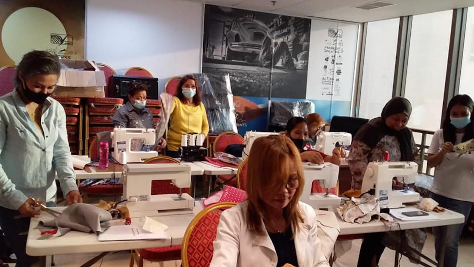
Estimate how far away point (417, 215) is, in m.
2.334
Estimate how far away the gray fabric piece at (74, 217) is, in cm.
178.4
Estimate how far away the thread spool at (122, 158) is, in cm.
278.1
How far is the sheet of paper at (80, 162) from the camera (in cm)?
310.9
